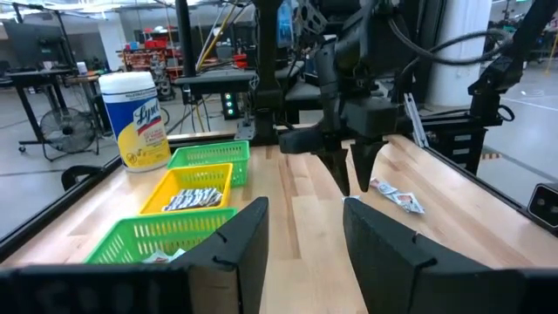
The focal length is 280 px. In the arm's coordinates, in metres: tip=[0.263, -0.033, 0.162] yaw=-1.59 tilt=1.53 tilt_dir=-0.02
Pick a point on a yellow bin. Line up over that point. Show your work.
Yellow bin: at (212, 175)
Going straight down, the gripper lands: below the image
Offset right in the image ≈ -0.150 m
Offset up in the image ≈ 0.375 m
Image right, in the arm's axes = (cos(yaw), sin(yaw)) = (cos(-1.59), sin(-1.59)) = (-0.019, -1.000)
Image up, in the arm's axes = (-sin(yaw), cos(yaw)) = (1.000, -0.019)
Move = offset right * image right + offset up * image up = -0.150 * (-0.019, -1.000) + 0.375 * (1.000, -0.019) = (0.378, 0.143) m
Target = tip + move = (0.263, -0.033) + (0.378, 0.143) = (0.641, 0.110) m
Length of the move = sqrt(0.378^2 + 0.143^2) = 0.404 m
Lined up already (within 0.02 m)? 0.404 >= 0.02, so no
